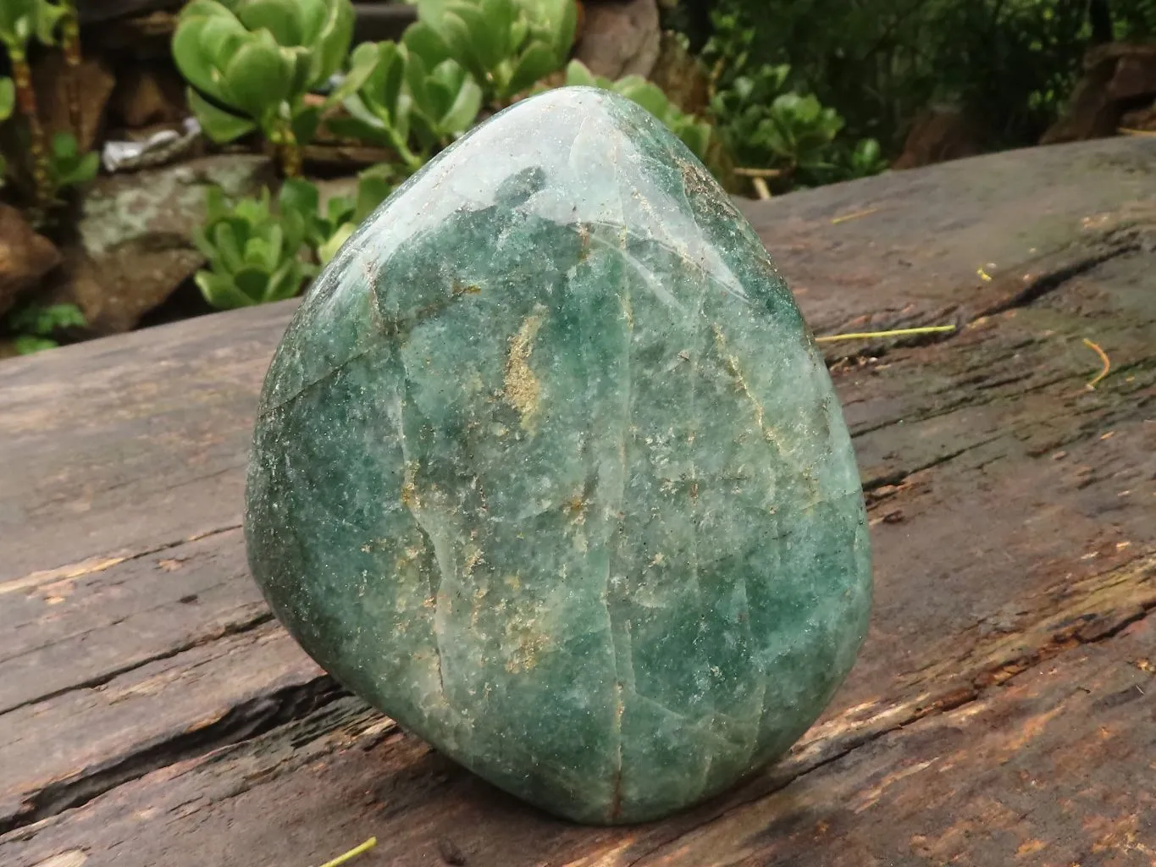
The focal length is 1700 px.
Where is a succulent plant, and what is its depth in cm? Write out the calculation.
Position in the image: (409, 102)
Endpoints: (347, 96), (480, 109)
Size in pixels = √((480 − 347)² + (109 − 96)²) = 134 px
Actual size ≈ 7.2 cm
Depth = focal length × actual size / size in pixels = 1700 × 7.2 / 134 = 91.3 cm
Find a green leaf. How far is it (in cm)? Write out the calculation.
Position in the image: (258, 78)
Endpoints: (256, 118), (262, 32)
Size in pixels = √((262 − 256)² + (118 − 32)²) = 86 px
Actual size ≈ 4.4 cm
Depth = focal length × actual size / size in pixels = 1700 × 4.4 / 86 = 87.0 cm
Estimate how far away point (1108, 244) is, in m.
0.82
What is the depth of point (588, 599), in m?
0.51
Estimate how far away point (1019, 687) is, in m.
0.57
